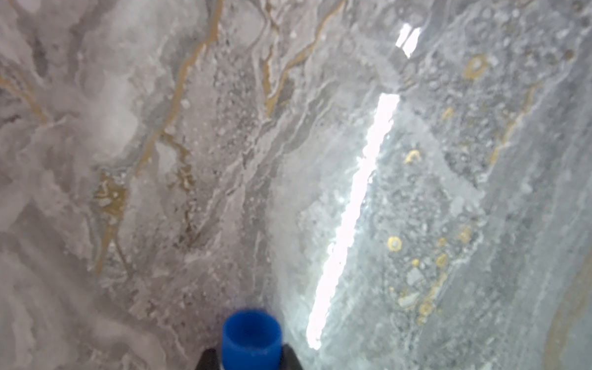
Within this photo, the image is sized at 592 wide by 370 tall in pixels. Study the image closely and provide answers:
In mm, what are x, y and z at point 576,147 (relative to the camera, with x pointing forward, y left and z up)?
(99, -73, 9)

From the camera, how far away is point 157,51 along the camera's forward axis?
7.0 centimetres

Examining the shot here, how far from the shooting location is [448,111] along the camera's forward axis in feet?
0.291

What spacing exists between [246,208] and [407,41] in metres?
0.054

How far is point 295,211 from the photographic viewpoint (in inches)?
3.48

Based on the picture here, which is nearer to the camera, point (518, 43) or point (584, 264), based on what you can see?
point (518, 43)

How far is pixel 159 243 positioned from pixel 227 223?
18 mm

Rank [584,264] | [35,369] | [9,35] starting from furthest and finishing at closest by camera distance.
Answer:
[584,264], [35,369], [9,35]

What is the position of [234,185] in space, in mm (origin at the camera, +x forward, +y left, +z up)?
(83, 16, 0)

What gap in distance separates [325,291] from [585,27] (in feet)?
0.289

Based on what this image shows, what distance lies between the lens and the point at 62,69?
0.220 ft

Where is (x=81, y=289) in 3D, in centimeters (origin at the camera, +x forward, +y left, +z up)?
(8.3, 5.8, -2.6)

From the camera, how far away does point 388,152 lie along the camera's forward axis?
0.089 metres

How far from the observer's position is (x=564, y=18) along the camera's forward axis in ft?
0.288

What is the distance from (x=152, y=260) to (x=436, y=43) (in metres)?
0.087

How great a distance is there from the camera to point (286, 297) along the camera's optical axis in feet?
0.313

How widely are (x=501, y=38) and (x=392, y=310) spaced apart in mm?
73

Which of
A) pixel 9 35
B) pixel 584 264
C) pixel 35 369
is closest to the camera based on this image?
pixel 9 35

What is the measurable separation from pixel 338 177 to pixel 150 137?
0.048 m

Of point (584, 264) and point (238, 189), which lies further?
point (584, 264)

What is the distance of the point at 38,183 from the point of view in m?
0.073

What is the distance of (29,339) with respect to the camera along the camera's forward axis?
0.084 m
